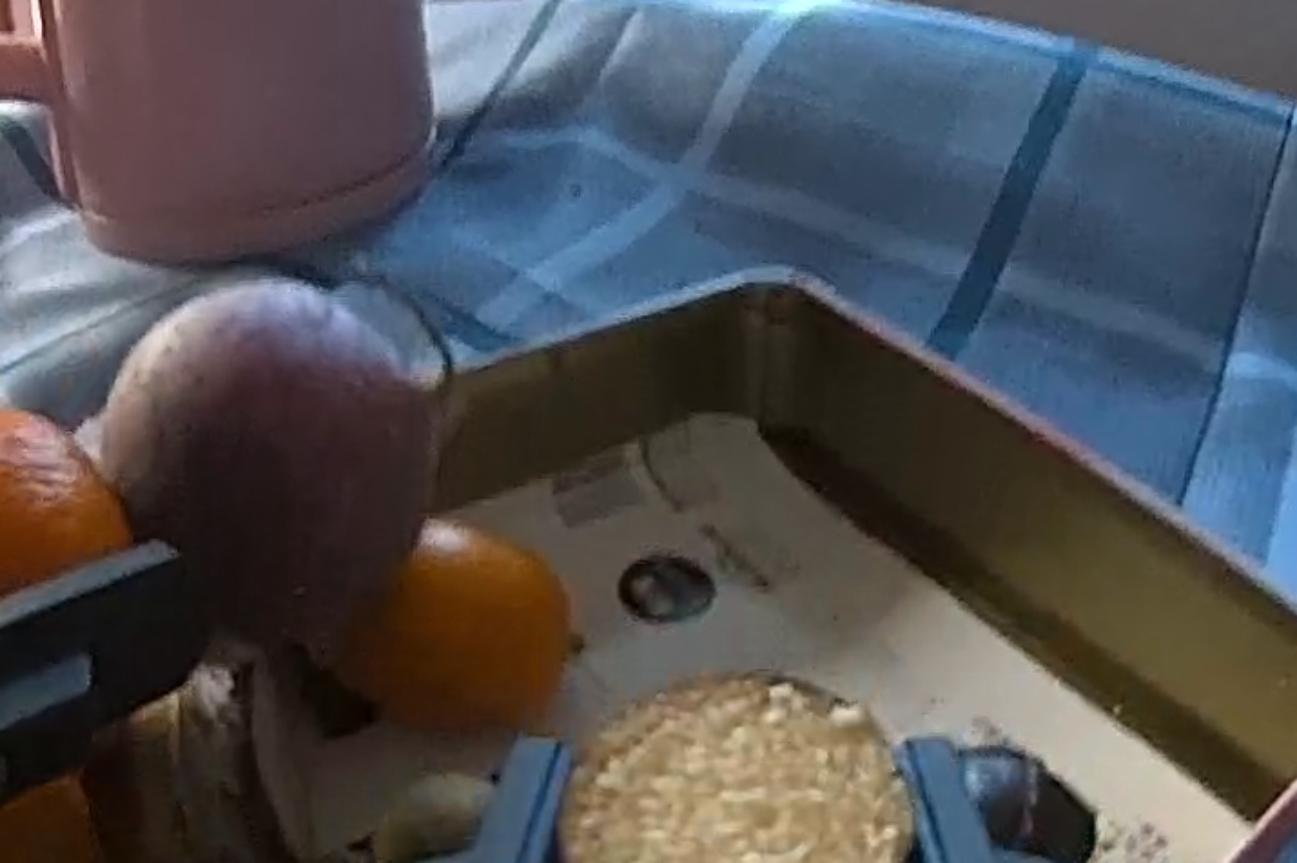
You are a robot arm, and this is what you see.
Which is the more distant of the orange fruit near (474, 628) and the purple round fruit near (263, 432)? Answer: the orange fruit
